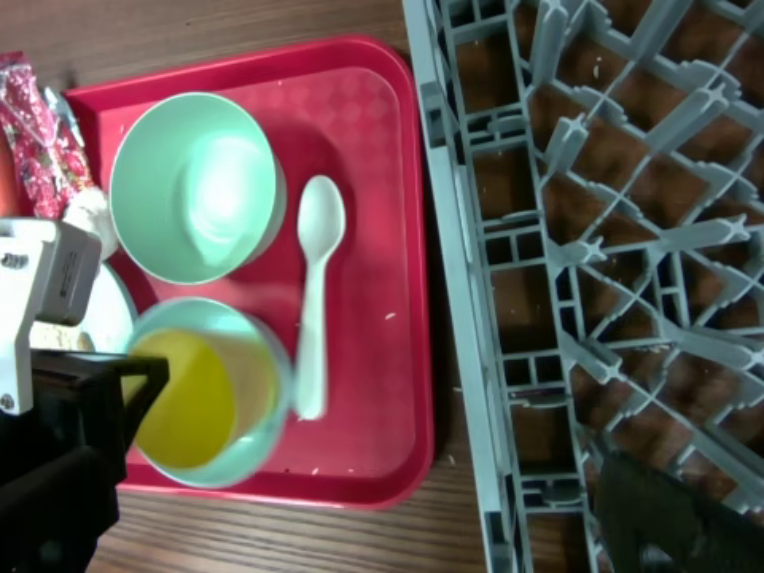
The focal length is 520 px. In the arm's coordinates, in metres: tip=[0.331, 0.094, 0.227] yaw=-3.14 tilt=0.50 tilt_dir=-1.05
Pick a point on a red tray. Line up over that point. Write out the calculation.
Red tray: at (327, 93)
Where the gripper would land: (451, 341)
Error right in the picture ≈ -0.082 m
Error up in the picture ≈ 0.162 m
Picture right, in the arm's axes = (cos(yaw), sin(yaw)) = (cos(-3.14), sin(-3.14)) = (-1.000, -0.002)
Picture up, in the arm's axes = (-sin(yaw), cos(yaw)) = (0.002, -1.000)
Move = error right × picture right + error up × picture up = -0.082 × (-1.000, -0.002) + 0.162 × (0.002, -1.000) = (0.082, -0.162) m
Goal = tip + move = (0.331, 0.094) + (0.082, -0.162) = (0.413, -0.068) m
Distance to move = √(0.082² + (-0.162)²) = 0.182 m
Lined up before the move (within 0.02 m)? 0.182 ≥ 0.02, so no
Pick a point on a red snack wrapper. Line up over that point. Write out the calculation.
Red snack wrapper: at (50, 159)
Where the gripper would land: (451, 341)
Error right in the picture ≈ -0.301 m
Error up in the picture ≈ 0.128 m
Picture right, in the arm's axes = (cos(yaw), sin(yaw)) = (cos(-3.14), sin(-3.14)) = (-1.000, -0.002)
Picture up, in the arm's axes = (-sin(yaw), cos(yaw)) = (0.002, -1.000)
Move = error right × picture right + error up × picture up = -0.301 × (-1.000, -0.002) + 0.128 × (0.002, -1.000) = (0.301, -0.127) m
Goal = tip + move = (0.331, 0.094) + (0.301, -0.127) = (0.632, -0.033) m
Distance to move = √(0.301² + (-0.127)²) = 0.327 m
Lined up before the move (within 0.02 m)? 0.327 ≥ 0.02, so no
